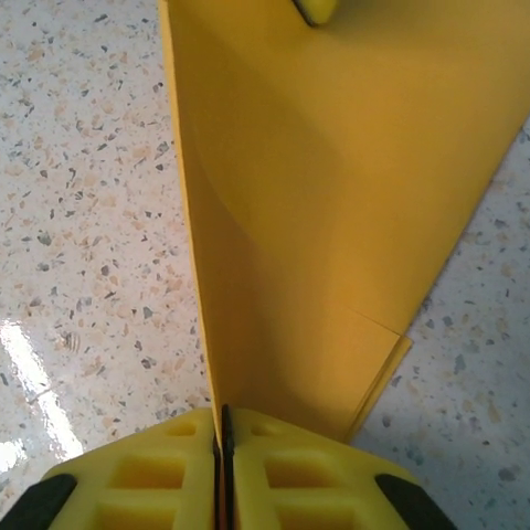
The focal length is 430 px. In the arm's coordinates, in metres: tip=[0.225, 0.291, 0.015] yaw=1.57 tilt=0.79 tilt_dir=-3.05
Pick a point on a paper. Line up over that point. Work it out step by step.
Paper: at (337, 199)
Spot straight below the gripper: (226, 428)
Offset right in the image ≈ 0.030 m
Offset up in the image ≈ 0.055 m
Image right, in the arm's axes = (cos(yaw), sin(yaw)) = (cos(1.57), sin(1.57)) = (0.001, 1.000)
Image up, in the arm's axes = (-sin(yaw), cos(yaw)) = (-1.000, 0.001)
Move = offset right × image right + offset up × image up = 0.030 × (0.001, 1.000) + 0.055 × (-1.000, 0.001) = (-0.055, 0.030) m
New position = tip + move = (0.225, 0.291) + (-0.055, 0.030) = (0.170, 0.321) m
Length of the move = √((-0.055)² + 0.030²) = 0.063 m
Lined up already (within 0.02 m)? 0.063 ≥ 0.02, so no
